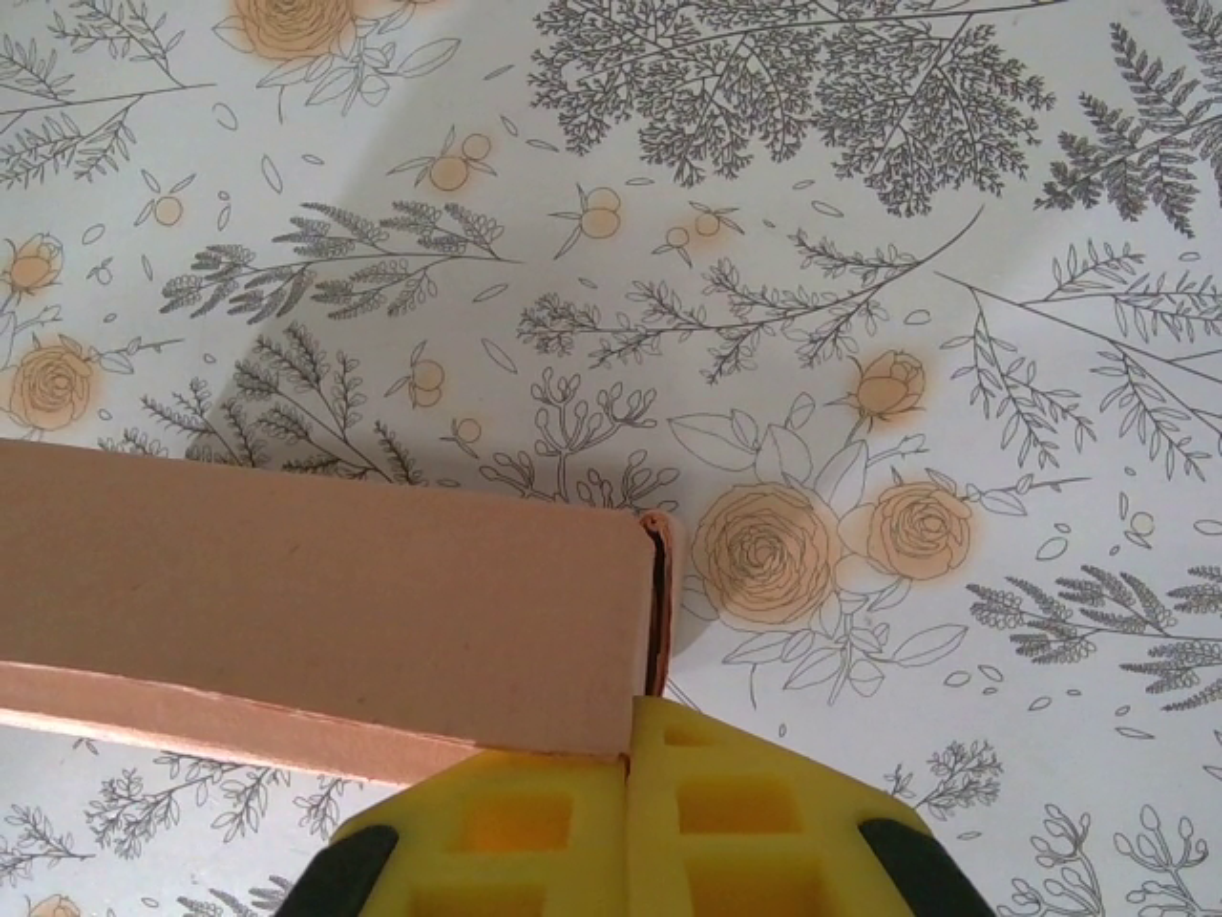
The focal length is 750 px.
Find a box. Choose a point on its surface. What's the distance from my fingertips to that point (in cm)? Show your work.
Where the fingertips would meet: at (626, 741), depth ≈ 9.3 cm
Box: at (375, 631), depth ≈ 8.8 cm
Ahead = object depth − fingertip depth = 8.8 − 9.3 = -0.5 cm
Right of the fingertips ≈ -3.0 cm
Down from the fingertips ≈ -1.5 cm
Distance = √(ahead² + right² + down²) = √((-0.5)² + (-3.0)² + (-1.5)²) = 3.4 cm
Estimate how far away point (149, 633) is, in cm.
8.9
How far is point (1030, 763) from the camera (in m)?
0.193
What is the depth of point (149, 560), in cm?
9.9
